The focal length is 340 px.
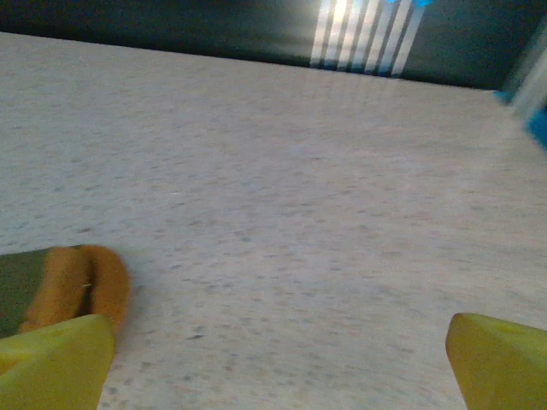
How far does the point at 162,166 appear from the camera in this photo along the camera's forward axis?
10.23 inches

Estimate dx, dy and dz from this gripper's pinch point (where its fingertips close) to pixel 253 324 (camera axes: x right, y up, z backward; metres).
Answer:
(-0.013, -0.028, -0.088)

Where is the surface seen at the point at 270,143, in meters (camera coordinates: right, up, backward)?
(-0.004, 0.057, -0.297)

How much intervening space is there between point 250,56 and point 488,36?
0.294 metres

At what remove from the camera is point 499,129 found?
362 mm

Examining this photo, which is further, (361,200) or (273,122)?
(273,122)

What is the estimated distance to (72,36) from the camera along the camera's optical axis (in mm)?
419

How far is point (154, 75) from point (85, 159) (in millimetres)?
150

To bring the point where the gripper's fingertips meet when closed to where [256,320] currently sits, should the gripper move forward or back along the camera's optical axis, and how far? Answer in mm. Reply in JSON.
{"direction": "forward", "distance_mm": 89}

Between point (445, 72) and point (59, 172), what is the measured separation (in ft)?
1.493

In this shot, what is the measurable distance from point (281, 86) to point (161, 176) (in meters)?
0.190

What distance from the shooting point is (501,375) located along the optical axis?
0.238ft

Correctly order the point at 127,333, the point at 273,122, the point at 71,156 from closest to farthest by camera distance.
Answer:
the point at 127,333 < the point at 71,156 < the point at 273,122

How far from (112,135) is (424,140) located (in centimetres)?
29.0

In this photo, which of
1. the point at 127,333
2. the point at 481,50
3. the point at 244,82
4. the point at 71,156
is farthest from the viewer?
the point at 481,50

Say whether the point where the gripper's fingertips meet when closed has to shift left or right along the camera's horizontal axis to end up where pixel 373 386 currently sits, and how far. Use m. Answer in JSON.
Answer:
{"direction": "right", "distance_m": 0.048}

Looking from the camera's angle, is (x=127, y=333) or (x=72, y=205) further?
(x=72, y=205)

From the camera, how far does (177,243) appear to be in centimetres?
21.2

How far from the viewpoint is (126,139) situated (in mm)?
279

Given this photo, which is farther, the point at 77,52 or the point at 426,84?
the point at 426,84

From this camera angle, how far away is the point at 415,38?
41.0 centimetres

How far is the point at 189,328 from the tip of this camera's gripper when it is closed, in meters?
0.098

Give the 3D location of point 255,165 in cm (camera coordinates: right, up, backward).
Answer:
(-1.5, 3.5, -27.4)

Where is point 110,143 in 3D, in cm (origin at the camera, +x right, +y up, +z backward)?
(-13.5, 5.4, -27.4)

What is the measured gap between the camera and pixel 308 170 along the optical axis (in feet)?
0.909

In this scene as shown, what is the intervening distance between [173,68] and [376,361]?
355 mm

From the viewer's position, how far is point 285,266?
20.9 cm
